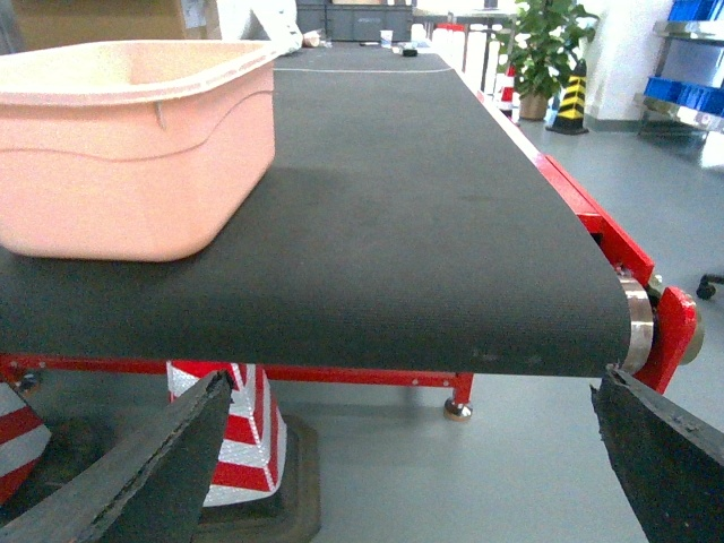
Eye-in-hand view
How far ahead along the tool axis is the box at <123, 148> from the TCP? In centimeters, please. Around 23.2 cm.
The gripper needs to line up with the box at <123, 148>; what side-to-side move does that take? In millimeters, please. Left 180 mm.
